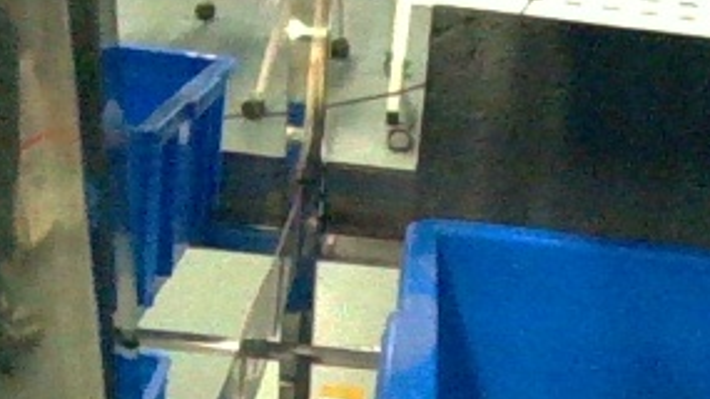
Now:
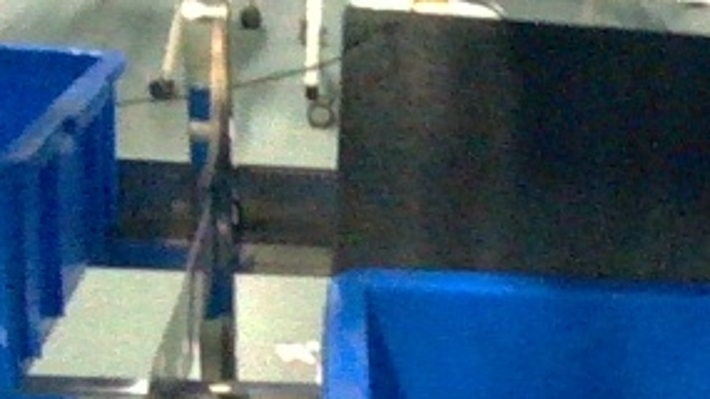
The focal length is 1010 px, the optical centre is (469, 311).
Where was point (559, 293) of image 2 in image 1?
[598, 247]
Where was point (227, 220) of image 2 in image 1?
[314, 213]
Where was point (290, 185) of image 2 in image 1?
[370, 183]
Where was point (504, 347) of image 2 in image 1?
[550, 292]
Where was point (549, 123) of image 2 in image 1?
[596, 105]
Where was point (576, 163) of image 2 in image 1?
[617, 140]
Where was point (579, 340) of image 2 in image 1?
[613, 290]
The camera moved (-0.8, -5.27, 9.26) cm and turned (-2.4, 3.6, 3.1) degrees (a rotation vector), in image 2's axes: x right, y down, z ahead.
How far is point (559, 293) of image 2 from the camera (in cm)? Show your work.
Same point in image 1: (598, 247)
Lens distortion: small
Without the rotation = (598, 247) rotated by (2.4, -3.6, -3.1) degrees = (530, 200)
Parallax in y = 200 − 293 = -93 px
Pixels from centre = 200 − 311 = -111 px
Depth = (focal length × move down − pixels from centre × move ahead) ÷ parallax = (1010 × (-5.27) − (-111) × 9.26) ÷ (-93) = (-5322.7 − (-1027.86)) ÷ (-93) = -4294.84 ÷ (-93) = 46.2 cm
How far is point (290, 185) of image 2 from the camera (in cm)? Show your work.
Same point in image 1: (370, 183)
Lens distortion: small
Without the rotation = (370, 183) rotated by (2.4, -3.6, -3.1) degrees = (297, 146)
Parallax in y = 146 − 185 = -39 px
Pixels from centre = 146 − 311 = -165 px
Depth = (focal length × move down − pixels from centre × move ahead) ÷ parallax = (1010 × (-5.27) − (-165) × 9.26) ÷ (-39) = (-5322.7 − (-1527.9)) ÷ (-39) = -3794.8 ÷ (-39) = 97.3 cm
